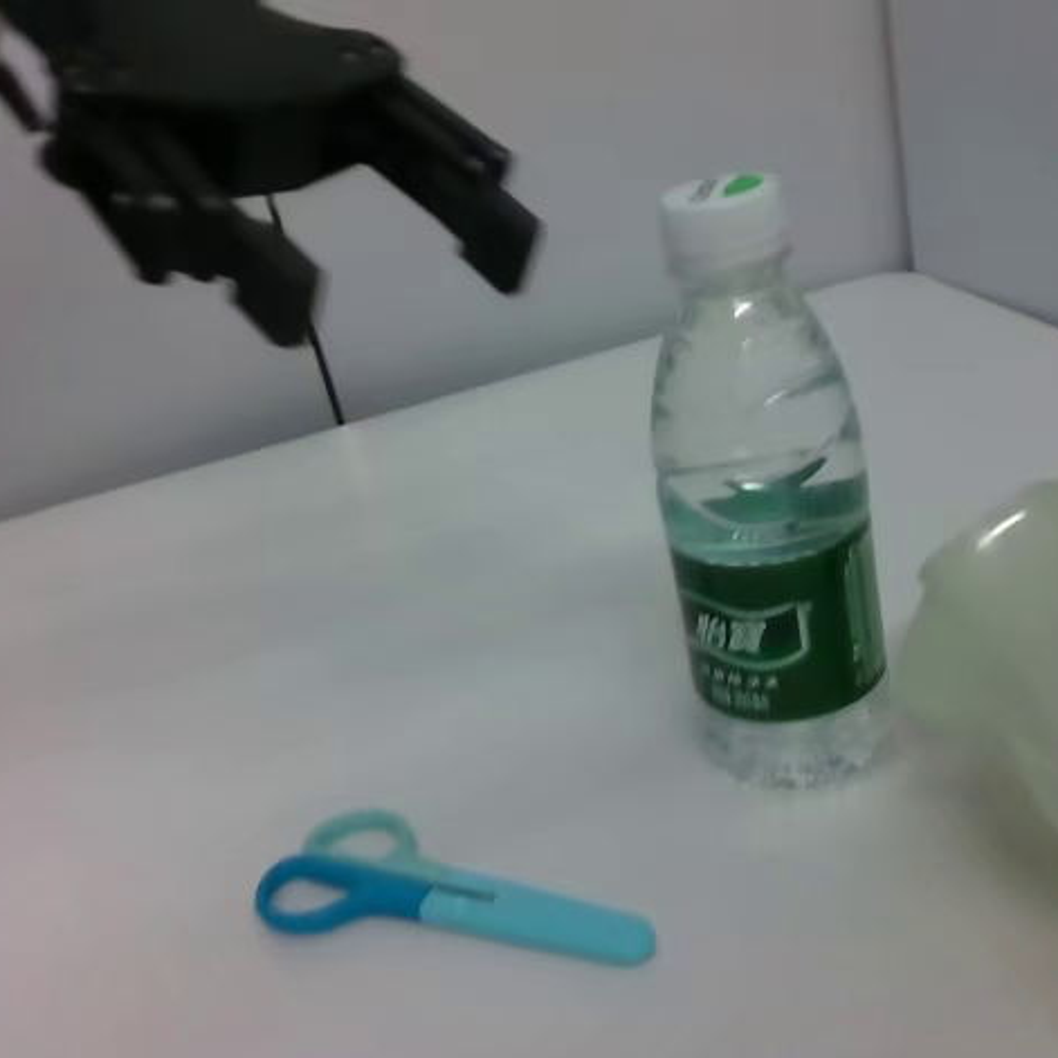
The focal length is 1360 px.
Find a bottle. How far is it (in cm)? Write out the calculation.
Location: (773, 564)
Edge pixels: (714, 178), (809, 784)
Size in the image = √((809 - 714)² + (784 - 178)²) = 613 px
Actual size ≈ 17.6 cm
Depth = focal length × actual size / size in the image = 1360 × 17.6 / 613 = 39.0 cm
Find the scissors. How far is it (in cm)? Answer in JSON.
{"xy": [452, 908], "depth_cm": 37.7}
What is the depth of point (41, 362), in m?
0.71
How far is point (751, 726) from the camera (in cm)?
39.7
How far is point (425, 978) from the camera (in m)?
0.36
